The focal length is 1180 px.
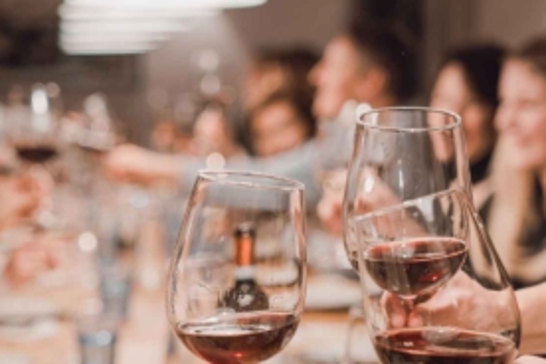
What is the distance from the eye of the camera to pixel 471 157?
3806mm

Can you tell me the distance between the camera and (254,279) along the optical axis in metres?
1.03

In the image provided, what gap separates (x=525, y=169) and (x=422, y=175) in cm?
207

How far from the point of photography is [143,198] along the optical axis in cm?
519

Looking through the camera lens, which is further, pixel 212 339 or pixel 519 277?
pixel 519 277

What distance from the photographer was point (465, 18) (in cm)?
722

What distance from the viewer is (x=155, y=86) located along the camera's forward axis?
1056 centimetres

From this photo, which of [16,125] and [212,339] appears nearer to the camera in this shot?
[212,339]

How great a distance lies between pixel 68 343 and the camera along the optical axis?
8.37ft

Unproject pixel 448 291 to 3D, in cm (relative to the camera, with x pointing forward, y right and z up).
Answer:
(113, 17, -11)

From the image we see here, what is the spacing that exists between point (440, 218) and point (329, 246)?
8.01ft

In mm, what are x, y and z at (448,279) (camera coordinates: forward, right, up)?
(1108, 163, -92)

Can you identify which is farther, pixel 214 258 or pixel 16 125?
pixel 16 125

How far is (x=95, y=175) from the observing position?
4303 mm

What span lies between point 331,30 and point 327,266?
7040 millimetres

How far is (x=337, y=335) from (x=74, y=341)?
0.58 metres

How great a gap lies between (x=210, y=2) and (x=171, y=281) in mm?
1967

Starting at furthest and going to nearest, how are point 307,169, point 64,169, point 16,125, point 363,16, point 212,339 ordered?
point 363,16
point 307,169
point 64,169
point 16,125
point 212,339

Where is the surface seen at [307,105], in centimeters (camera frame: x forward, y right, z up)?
(580, 17, 37)

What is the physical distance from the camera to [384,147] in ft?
3.64

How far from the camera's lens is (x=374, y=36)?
14.4ft

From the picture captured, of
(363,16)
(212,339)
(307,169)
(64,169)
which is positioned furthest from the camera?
(363,16)

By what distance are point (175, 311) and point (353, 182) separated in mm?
216
